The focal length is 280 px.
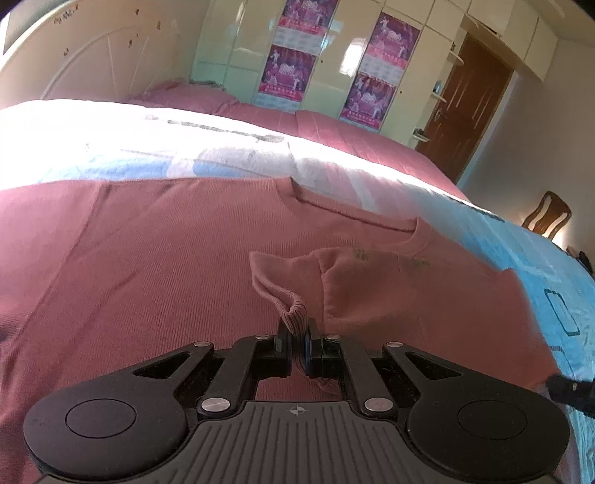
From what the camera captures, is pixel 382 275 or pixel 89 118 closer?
pixel 382 275

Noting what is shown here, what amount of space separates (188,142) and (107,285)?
22.4 centimetres

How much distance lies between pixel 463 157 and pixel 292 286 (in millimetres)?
3610

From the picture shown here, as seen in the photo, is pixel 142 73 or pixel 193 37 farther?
pixel 193 37

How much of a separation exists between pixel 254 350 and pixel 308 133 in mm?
1329

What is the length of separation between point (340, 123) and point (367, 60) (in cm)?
82.8

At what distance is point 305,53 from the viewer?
1.749 m

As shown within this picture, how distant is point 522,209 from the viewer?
2.181m

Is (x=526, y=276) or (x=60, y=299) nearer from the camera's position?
(x=60, y=299)

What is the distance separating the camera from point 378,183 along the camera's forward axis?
0.374 m

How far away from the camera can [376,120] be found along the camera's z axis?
218.0 cm

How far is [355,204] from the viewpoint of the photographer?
301 mm

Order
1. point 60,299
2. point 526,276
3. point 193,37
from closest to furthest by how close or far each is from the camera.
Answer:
point 60,299 → point 526,276 → point 193,37

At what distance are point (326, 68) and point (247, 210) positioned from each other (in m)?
2.221

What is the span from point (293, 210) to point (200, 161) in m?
0.117

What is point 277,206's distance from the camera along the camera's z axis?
241 mm

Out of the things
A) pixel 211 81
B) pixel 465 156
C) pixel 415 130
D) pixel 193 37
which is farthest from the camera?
pixel 465 156

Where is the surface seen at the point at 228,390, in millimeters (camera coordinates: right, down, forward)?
(-19, 34, 67)

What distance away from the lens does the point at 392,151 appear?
1.485 m

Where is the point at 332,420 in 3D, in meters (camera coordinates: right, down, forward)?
(0.008, 0.037, 0.058)

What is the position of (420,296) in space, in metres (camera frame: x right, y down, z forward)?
(0.098, 0.029, 0.211)

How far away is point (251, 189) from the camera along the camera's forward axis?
9.83 inches

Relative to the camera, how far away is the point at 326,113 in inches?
83.23
